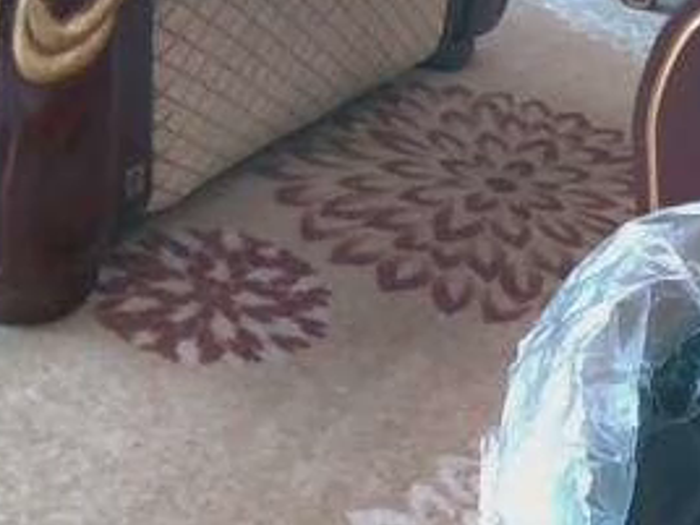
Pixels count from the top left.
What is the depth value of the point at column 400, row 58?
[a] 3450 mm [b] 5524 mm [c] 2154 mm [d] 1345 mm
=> d
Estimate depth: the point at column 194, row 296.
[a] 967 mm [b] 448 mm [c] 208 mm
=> a
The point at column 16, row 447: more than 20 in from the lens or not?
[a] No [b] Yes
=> b
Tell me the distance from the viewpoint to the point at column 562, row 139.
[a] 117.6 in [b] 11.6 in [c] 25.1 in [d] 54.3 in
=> d
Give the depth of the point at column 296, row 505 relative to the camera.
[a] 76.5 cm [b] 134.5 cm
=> a
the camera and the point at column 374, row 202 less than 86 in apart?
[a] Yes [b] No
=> a
